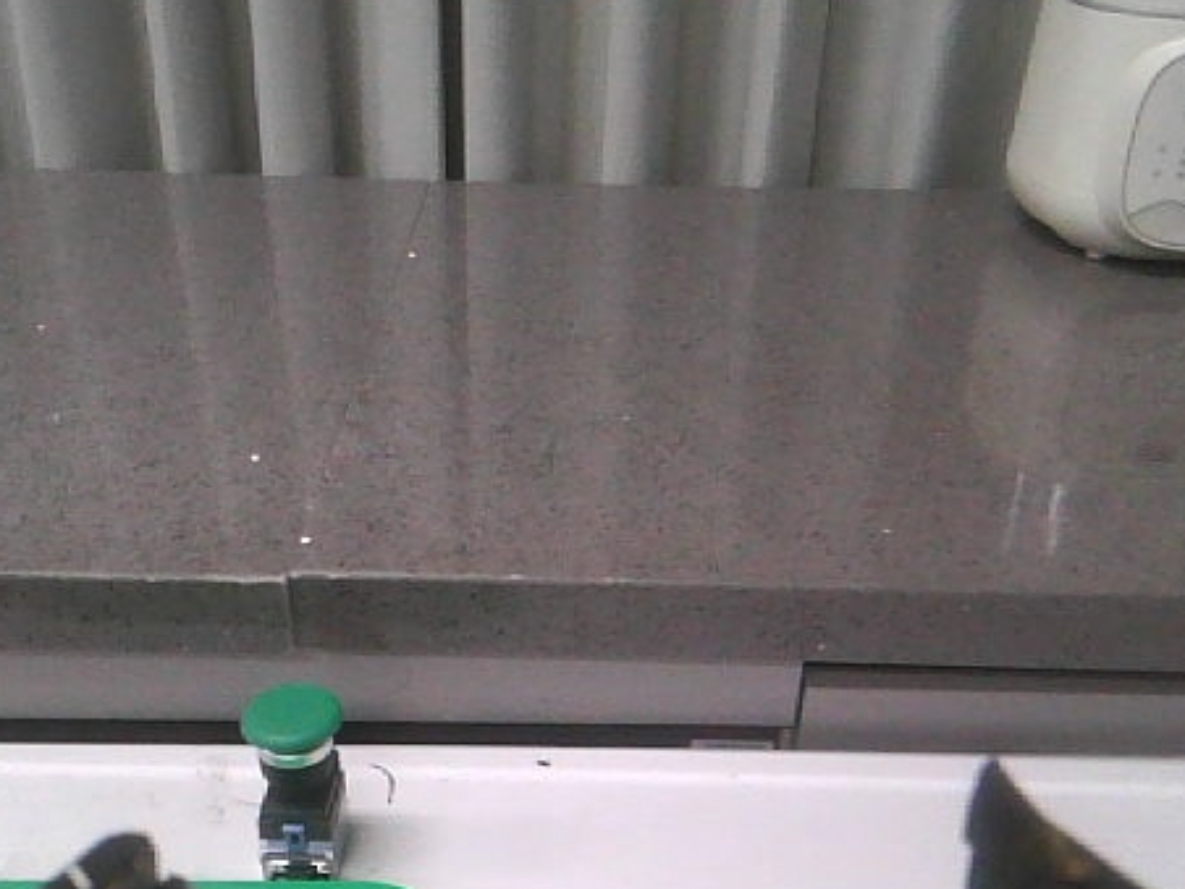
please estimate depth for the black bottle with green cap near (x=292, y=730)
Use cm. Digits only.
49.1
